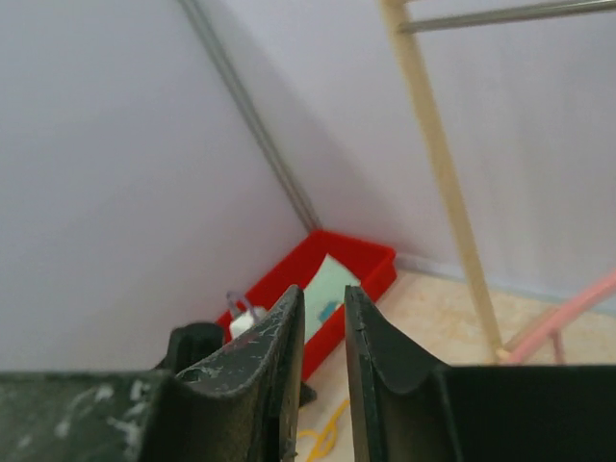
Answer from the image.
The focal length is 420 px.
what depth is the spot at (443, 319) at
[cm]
Close to 80.2cm.
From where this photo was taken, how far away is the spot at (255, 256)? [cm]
That's 107.3cm.
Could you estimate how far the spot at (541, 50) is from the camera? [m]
Maybe 0.504m.
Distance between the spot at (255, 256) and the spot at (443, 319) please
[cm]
Looks like 49.4cm.
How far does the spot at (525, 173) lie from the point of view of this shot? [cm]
63.6cm or so.
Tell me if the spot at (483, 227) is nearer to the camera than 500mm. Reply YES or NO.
NO
